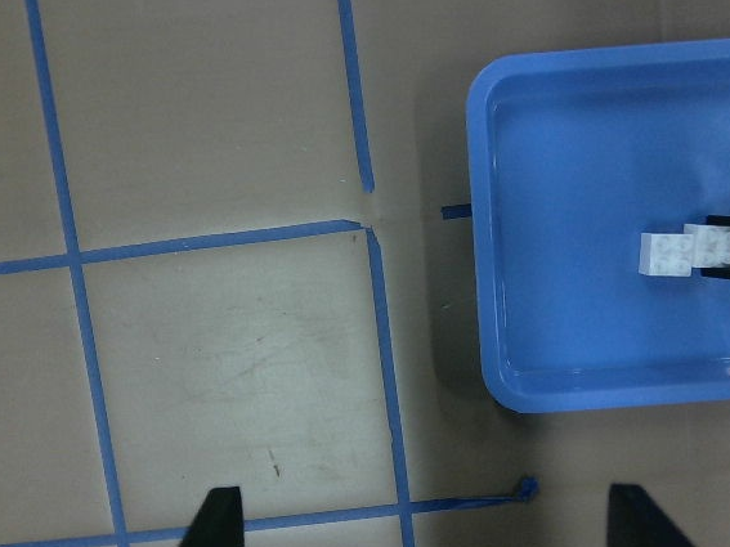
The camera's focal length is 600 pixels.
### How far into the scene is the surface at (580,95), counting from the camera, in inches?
Roughly 17.8 in.

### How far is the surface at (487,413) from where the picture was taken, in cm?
Roughly 48.4 cm.

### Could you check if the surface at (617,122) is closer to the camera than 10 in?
Nope.

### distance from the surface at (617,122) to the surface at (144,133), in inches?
Roughly 14.5 in.

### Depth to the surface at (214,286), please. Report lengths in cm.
Roughly 48.4 cm.

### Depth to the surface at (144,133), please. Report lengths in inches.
Roughly 18.6 in.

